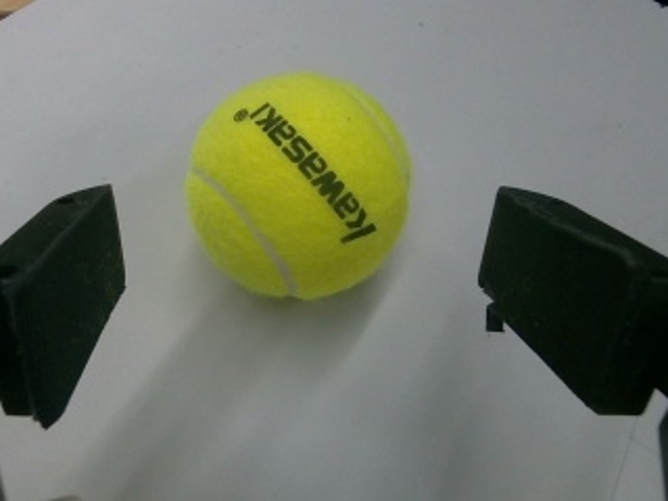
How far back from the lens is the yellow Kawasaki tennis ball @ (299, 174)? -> 0.108 metres
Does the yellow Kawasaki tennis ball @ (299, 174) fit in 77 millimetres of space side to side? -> Yes
